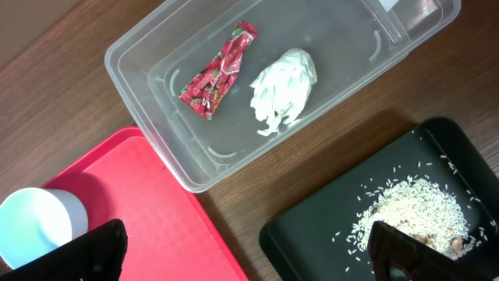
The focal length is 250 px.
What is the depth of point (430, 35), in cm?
23.7
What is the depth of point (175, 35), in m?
0.320
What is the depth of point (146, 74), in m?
0.355
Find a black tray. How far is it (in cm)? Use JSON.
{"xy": [309, 258], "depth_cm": 34.0}
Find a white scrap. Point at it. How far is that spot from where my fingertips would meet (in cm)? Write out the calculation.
Where the fingertips would meet: pixel (246, 232), depth ~ 9.5 cm
White scrap: pixel (284, 81), depth ~ 31.6 cm
Forward = object depth - fingertip depth = 31.6 - 9.5 = 22.1 cm
Right of the fingertips ~ 4.7 cm
Down from the fingertips ~ -10.7 cm
Total distance = sqrt(forward**2 + right**2 + down**2) = sqrt(22.1**2 + 4.7**2 + (-10.7)**2) = 25.0 cm
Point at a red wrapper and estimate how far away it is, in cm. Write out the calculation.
Position in the image: (203, 93)
Opposite edges: (193, 108), (248, 23)
Size in pixels = sqrt((248 - 193)**2 + (108 - 23)**2) = 101 px
Real size ~ 13.5 cm
Depth = focal length * real size / size in pixels = 250 * 13.5 / 101 = 33.4 cm
